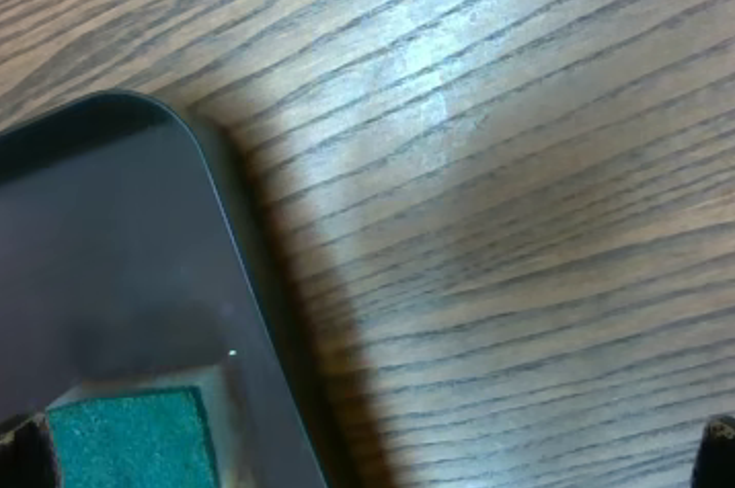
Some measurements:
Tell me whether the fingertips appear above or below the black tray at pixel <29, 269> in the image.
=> Below.
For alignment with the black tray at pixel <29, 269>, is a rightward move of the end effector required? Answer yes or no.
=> No.
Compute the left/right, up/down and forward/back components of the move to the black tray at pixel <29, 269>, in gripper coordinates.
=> 12.0 cm to the left; 4.5 cm down; 12.9 cm forward.
